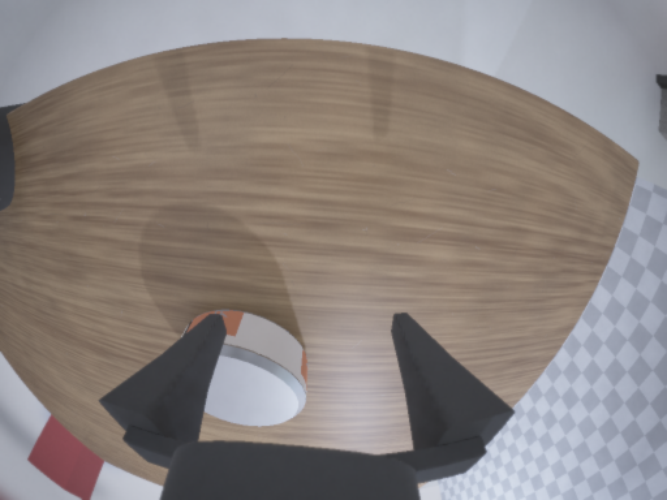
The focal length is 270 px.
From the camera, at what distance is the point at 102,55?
0.581 m

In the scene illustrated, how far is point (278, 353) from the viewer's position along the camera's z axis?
13.0 centimetres

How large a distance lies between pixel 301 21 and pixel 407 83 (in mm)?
849

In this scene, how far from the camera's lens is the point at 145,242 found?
126 mm

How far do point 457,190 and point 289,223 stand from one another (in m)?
0.082

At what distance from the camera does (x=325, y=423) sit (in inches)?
8.30

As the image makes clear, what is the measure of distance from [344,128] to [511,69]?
1.055m

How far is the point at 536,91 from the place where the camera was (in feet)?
2.313

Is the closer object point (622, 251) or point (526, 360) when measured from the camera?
point (526, 360)

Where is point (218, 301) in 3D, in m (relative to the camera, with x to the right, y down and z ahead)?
(-0.067, 0.030, 0.144)

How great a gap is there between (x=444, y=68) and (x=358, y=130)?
0.050 metres

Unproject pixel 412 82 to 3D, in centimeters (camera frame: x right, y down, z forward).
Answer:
(3.3, -7.1, 9.6)

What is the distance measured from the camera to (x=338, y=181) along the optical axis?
4.55 inches

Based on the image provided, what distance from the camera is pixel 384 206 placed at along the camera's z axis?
121 mm

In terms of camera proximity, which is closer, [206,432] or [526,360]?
[526,360]

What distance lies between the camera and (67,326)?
0.162m

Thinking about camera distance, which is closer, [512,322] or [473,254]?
[473,254]

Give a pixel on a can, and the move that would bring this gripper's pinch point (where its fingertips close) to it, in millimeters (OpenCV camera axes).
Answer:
(255, 371), offset (-28, 30, 17)
